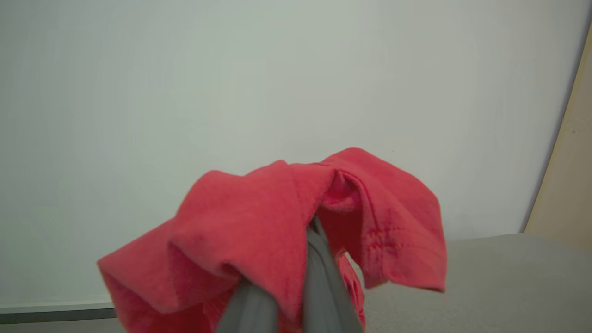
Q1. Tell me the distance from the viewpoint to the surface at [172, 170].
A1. about 60.7 cm

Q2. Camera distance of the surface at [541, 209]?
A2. about 88.5 cm

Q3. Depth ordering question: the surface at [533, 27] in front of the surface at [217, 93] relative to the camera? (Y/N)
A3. N

